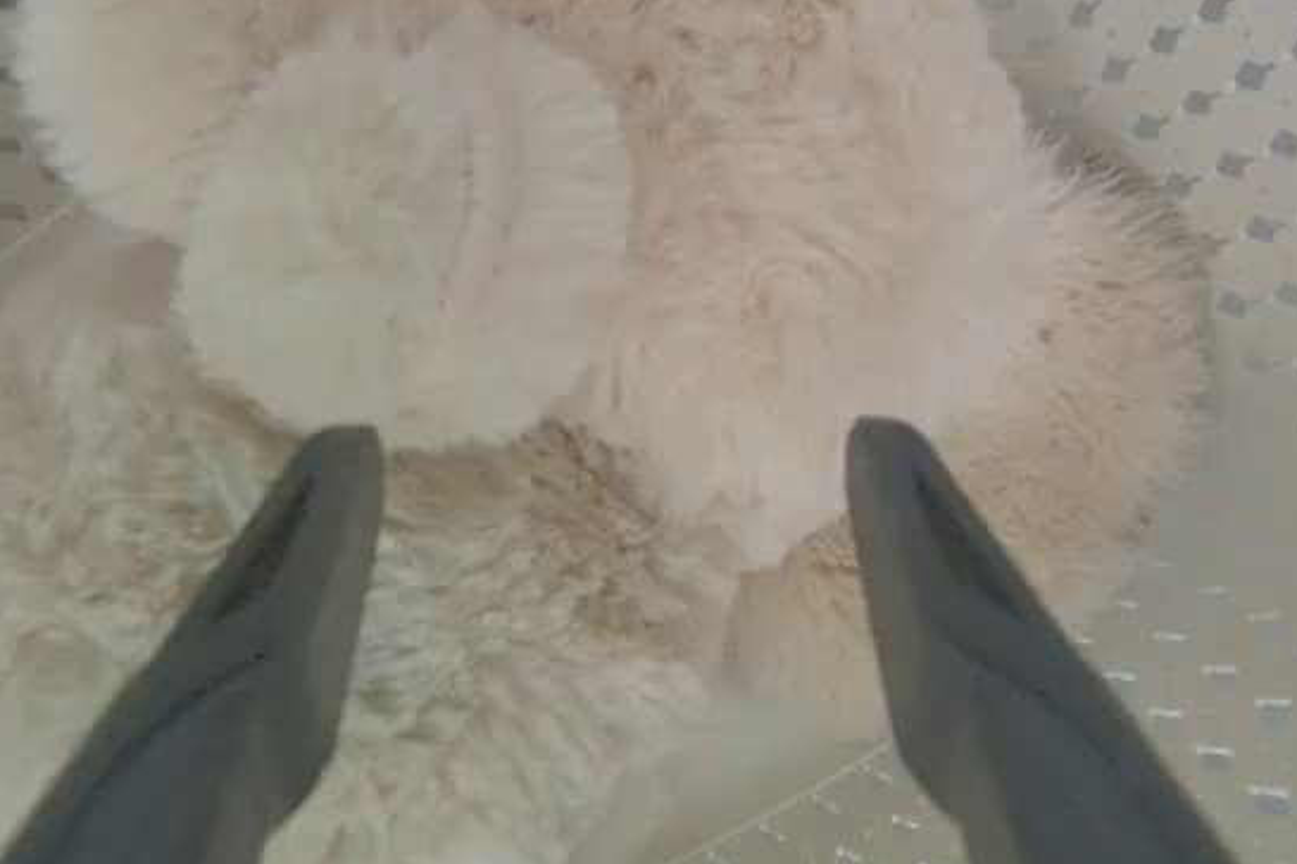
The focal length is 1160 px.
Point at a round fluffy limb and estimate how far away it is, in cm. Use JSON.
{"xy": [403, 224], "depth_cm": 12.5}
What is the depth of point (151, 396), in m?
0.138
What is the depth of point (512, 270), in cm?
12.9
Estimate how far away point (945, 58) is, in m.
0.157
